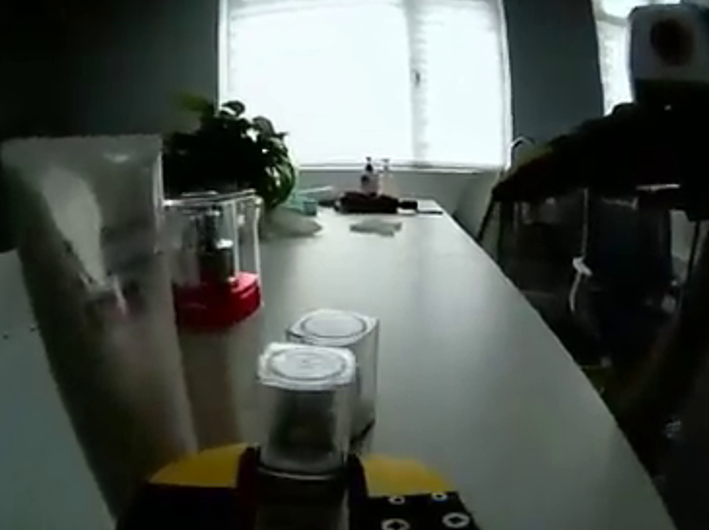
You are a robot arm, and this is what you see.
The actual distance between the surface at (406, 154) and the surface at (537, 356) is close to 2.13m.
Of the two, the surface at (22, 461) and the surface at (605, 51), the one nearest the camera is the surface at (22, 461).
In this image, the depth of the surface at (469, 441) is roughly 0.25m.
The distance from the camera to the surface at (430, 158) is 2.35m.
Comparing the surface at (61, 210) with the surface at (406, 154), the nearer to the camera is the surface at (61, 210).
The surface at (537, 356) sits 0.37m from the camera.
